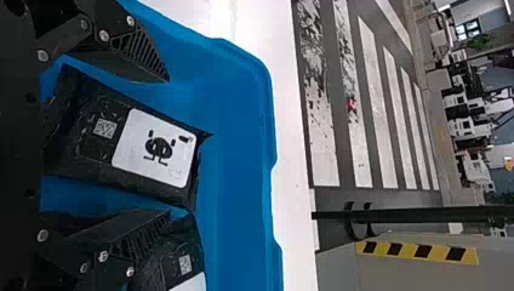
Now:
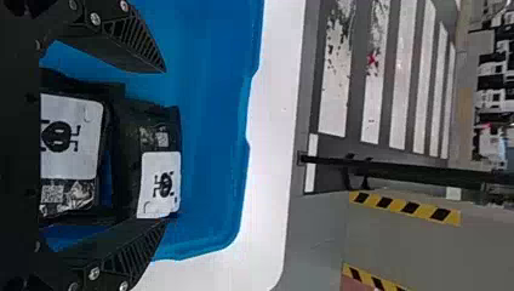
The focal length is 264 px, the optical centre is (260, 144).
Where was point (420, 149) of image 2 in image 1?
[412, 185]
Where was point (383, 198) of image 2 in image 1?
[392, 244]
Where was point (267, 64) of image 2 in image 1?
hidden
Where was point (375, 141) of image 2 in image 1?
[369, 184]
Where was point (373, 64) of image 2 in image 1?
[352, 112]
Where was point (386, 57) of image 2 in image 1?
[361, 104]
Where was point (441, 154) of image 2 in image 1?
[433, 186]
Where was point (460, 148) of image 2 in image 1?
[448, 177]
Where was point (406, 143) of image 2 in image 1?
[399, 181]
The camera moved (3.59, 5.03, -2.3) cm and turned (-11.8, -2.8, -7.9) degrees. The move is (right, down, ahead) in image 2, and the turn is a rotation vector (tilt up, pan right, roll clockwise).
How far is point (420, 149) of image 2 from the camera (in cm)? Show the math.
Match in image 1: (412, 185)
Lens distortion: small
Without the rotation = (412, 185) rotated by (11.8, 2.8, 7.9) degrees = (423, 152)
Shift in x = 423 - 420 = 3 px, too small to triangulate
Depth by eye: about 368.9 cm
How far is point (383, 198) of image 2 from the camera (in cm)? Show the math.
Match in image 1: (392, 244)
Lens distortion: small
Without the rotation = (392, 244) rotated by (11.8, 2.8, 7.9) degrees = (389, 204)
Shift in x = 389 - 383 = 6 px, too small to triangulate
Depth by eye: about 205.0 cm
